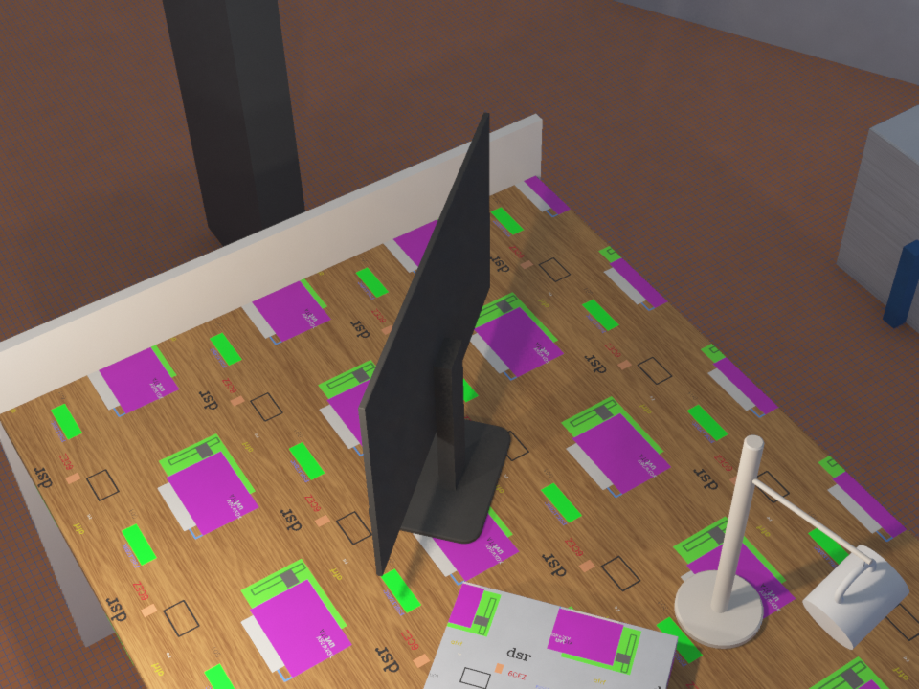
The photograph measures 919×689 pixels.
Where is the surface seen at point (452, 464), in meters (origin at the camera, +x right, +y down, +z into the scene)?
(-0.010, 0.173, 2.050)

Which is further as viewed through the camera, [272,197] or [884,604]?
[272,197]

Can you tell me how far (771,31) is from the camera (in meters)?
3.97

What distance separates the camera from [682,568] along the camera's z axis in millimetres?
2008

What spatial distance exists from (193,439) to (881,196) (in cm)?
172.1

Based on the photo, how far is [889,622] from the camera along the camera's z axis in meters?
1.94

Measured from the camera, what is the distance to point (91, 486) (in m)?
2.13

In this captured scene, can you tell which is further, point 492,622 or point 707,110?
point 707,110

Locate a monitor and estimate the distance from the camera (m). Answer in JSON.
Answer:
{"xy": [433, 384], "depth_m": 1.929}

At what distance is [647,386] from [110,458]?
0.84 metres

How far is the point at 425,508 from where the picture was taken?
2.08 meters

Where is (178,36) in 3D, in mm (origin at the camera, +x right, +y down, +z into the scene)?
(-602, -659, 3048)

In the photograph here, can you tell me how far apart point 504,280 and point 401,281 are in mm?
175

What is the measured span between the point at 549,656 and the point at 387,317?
71.2cm

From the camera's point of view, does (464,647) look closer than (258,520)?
Yes

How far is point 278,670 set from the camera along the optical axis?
6.271ft

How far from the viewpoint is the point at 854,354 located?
126.07 inches

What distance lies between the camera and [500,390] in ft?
7.34
